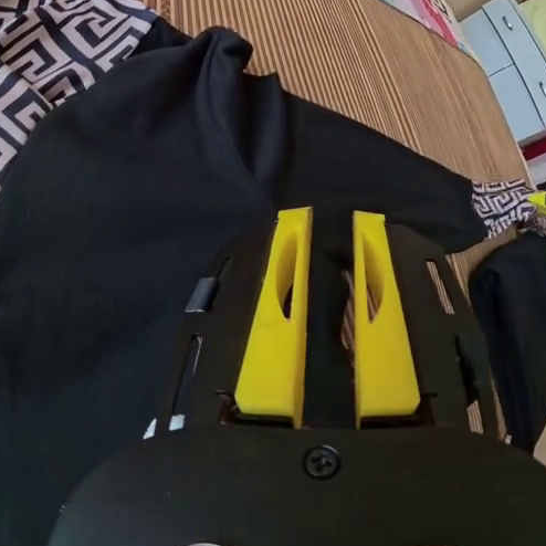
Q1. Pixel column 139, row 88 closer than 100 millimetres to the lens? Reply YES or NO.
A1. NO

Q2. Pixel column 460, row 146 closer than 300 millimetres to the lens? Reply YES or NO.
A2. NO

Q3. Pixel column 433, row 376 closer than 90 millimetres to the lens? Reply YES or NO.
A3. YES

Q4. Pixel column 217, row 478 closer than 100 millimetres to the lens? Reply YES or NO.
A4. YES

